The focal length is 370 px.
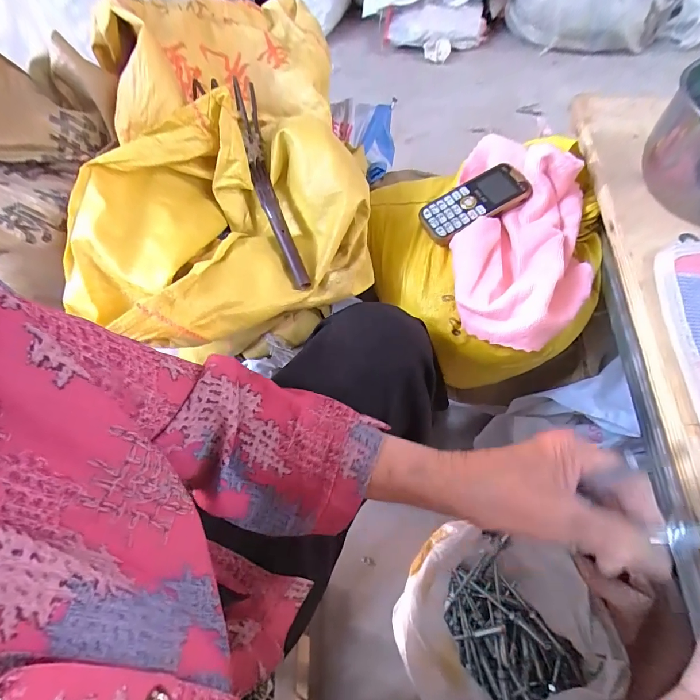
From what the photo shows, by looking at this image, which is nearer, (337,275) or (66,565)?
(66,565)

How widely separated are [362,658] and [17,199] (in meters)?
0.793

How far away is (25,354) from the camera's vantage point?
0.177m

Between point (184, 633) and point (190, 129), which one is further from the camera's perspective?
point (190, 129)

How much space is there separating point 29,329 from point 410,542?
0.680m

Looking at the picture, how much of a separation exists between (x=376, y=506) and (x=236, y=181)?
1.991ft

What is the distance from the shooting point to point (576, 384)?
1.616ft

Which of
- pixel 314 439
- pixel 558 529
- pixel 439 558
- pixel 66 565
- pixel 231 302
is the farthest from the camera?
pixel 439 558

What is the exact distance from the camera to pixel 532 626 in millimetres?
551

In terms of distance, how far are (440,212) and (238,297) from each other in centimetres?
26.4

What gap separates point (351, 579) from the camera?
26.52 inches

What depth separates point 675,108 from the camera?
1.189 feet

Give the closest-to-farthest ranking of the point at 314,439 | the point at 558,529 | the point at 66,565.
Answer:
the point at 66,565
the point at 558,529
the point at 314,439

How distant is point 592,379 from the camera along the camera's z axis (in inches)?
19.07

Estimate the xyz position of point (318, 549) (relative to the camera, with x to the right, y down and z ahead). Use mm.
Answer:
(-35, 219, 409)

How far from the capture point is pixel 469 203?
1.500 feet

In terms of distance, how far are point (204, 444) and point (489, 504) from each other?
0.211m

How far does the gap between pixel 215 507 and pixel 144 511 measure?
0.085 m

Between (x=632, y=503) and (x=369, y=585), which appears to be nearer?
(x=632, y=503)

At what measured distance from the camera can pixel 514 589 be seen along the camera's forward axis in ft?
1.908

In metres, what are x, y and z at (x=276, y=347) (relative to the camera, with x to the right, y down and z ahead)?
(-0.108, -0.003, 0.546)

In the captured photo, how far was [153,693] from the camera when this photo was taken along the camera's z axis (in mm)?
185

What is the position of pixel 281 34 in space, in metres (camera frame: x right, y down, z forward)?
(-0.099, -0.455, 0.538)
